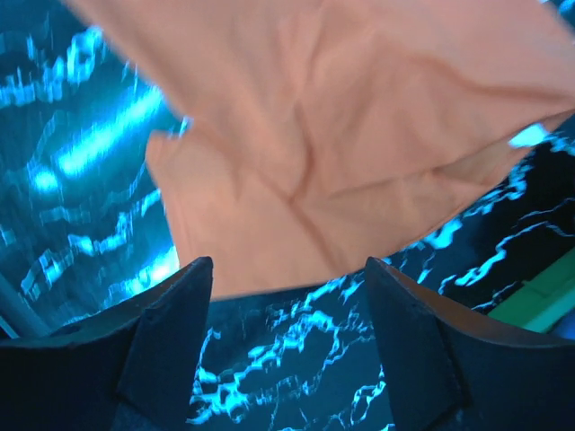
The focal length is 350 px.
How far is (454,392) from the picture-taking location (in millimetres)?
68

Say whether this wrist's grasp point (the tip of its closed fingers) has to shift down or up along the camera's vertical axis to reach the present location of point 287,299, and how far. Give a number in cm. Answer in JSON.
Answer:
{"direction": "down", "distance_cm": 5.5}

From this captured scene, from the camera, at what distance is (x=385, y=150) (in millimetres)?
300

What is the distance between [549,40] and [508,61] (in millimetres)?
38

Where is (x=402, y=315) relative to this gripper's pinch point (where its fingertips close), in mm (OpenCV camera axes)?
(33, 8, -50)

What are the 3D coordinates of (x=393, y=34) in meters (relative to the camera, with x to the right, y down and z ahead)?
(0.086, -0.156, 0.295)

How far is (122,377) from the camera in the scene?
70 mm

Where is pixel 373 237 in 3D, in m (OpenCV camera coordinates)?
(0.073, 0.016, 0.313)

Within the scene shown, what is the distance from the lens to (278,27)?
0.949ft

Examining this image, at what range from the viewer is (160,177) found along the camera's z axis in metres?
0.296

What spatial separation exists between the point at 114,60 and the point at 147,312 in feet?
0.919

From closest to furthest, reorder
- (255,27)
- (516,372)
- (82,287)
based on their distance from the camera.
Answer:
(516,372) → (255,27) → (82,287)

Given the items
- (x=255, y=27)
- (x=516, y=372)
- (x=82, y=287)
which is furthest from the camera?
(x=82, y=287)

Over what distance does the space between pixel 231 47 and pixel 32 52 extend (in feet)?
0.541

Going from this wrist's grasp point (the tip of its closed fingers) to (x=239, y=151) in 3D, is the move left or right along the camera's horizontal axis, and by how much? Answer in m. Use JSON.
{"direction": "left", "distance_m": 0.041}

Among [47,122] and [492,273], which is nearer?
[47,122]

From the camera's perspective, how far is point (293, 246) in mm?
313

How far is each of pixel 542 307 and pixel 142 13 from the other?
415 mm

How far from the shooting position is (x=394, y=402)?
4.23 inches

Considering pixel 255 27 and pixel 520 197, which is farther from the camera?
pixel 520 197

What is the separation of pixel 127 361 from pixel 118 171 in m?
0.270

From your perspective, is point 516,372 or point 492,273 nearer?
point 516,372

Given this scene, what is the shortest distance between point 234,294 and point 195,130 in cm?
14.8

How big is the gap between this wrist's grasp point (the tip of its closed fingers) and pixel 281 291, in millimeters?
181

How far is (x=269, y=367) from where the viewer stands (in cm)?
33.4

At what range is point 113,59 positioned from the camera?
0.956 feet

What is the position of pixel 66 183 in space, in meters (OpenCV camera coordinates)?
(-0.197, -0.031, 0.304)
